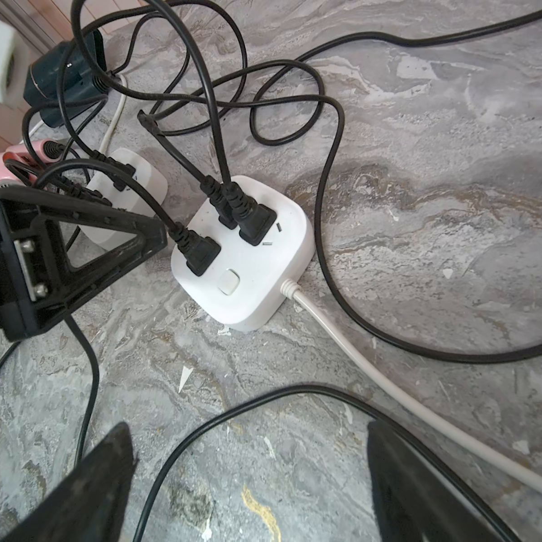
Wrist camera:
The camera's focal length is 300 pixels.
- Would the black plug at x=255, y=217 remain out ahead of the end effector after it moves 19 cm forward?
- no
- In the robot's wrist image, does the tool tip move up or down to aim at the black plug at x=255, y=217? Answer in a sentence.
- To be aimed dead at the black plug at x=255, y=217, I should move in my camera view up.
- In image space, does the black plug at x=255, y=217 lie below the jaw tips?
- No.
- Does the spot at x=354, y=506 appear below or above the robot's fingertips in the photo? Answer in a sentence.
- In the photo, the spot at x=354, y=506 is below the robot's fingertips.
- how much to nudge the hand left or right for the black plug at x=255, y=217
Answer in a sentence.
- To be in line with the black plug at x=255, y=217, the fingertips should slide 0.1 cm to the right.
